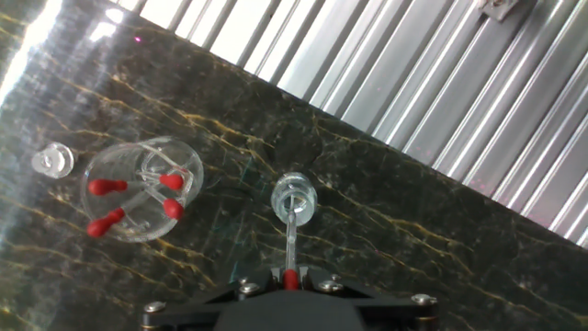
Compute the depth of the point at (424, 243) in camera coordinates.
About 48.2 cm from the camera.
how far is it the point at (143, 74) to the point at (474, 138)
I get 37.7 cm.
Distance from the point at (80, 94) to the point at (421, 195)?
39.8 cm or so.
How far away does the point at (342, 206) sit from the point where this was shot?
I'd say 47.7 cm.
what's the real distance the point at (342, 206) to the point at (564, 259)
Best guess: 26.8 cm.
